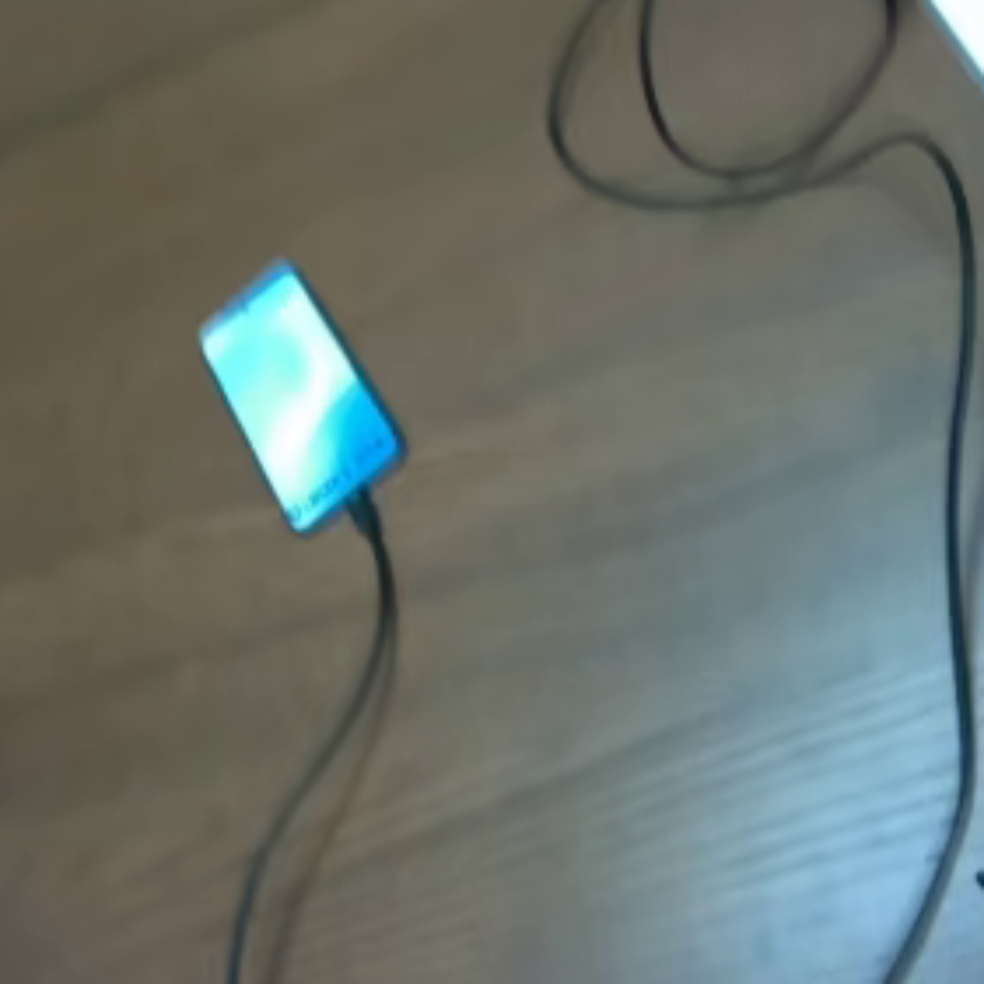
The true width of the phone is 0.075 m.
